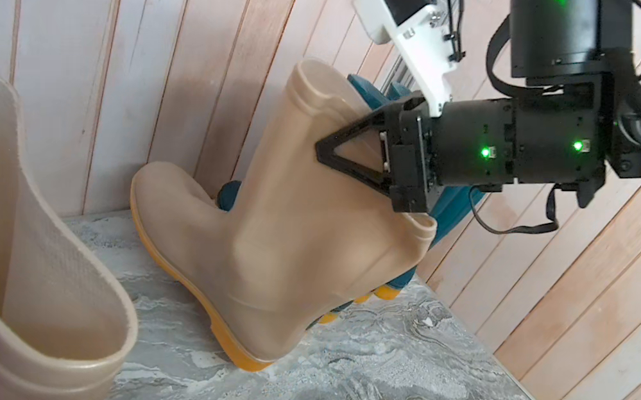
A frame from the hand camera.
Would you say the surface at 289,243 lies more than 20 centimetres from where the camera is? yes
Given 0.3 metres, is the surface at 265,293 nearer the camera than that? no
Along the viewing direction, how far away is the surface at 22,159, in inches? 8.3 inches
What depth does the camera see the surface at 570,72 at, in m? 0.225 metres
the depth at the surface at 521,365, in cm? 73.0 centimetres
